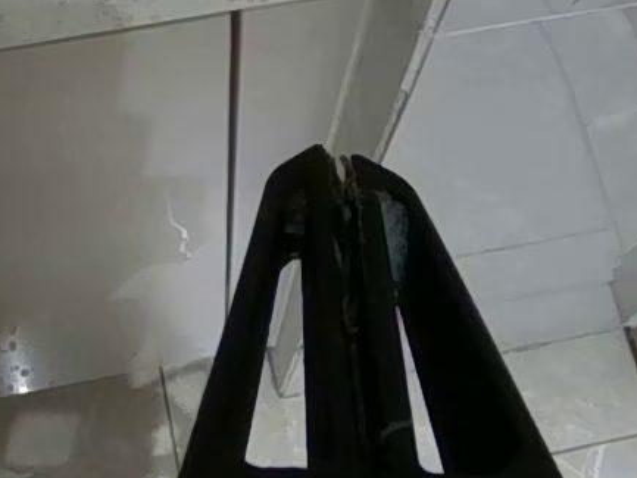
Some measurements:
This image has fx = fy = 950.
[request] Who's closer to the camera, point <228, 6> or point <577, 311>?
[reply] Point <228, 6>
[request] Please compare point <378, 75> and point <555, 368> and say which is nearer to the camera.
[reply] Point <378, 75>
[request] Based on this photo, what's the distance between point <228, 6> and point <517, 90>?
[reply] Approximately 13.8 cm
[request] I'm wondering how far point <378, 75> is from point <66, 206>.
[reply] Approximately 18.9 cm
[request] quick q: point <66, 206> farther from cam than point <517, 90>?
[reply] Yes
[request] Estimate how far from the lens point <464, 34> is.
[reply] Approximately 32.1 cm
